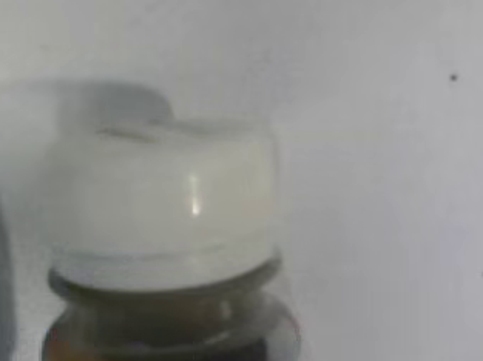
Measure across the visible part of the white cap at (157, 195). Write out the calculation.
Physical span ≈ 2.2 cm
Endpoints: (157, 124), (157, 290)
Apparent span = 290 − 124 = 166 px
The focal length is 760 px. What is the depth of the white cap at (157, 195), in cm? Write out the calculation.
Distance = focal length × physical span / apparent span = 760 × 2.2 / 166 = 10.1 cm
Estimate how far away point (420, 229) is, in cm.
14.0
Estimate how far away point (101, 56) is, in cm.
12.2
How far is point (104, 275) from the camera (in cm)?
9.6
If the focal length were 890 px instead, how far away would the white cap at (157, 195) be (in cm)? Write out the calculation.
Distance = focal length × physical span / apparent span = 890 × 2.2 / 166 = 11.8 cm
